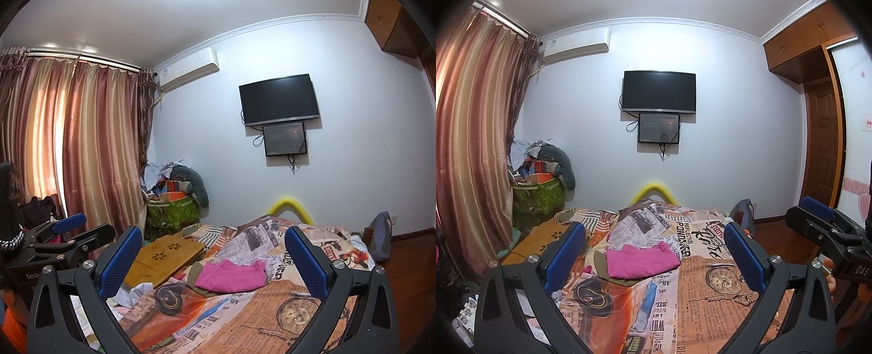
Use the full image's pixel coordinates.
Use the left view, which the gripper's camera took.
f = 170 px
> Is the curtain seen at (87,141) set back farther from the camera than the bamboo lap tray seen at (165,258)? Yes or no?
yes
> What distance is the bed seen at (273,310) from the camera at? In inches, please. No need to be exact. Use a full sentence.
Relative to the camera, the bed seen at (273,310) sits at a depth of 14 in.
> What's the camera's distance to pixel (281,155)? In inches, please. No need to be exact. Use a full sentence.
The camera is separated from pixel (281,155) by 59 in.
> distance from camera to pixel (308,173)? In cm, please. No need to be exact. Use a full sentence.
In this image, the depth of pixel (308,173) is roughly 145 cm.
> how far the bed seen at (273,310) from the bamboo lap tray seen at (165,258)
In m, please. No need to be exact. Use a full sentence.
The distance separating the bed seen at (273,310) and the bamboo lap tray seen at (165,258) is roughly 0.67 m.
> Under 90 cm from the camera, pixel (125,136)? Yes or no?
no
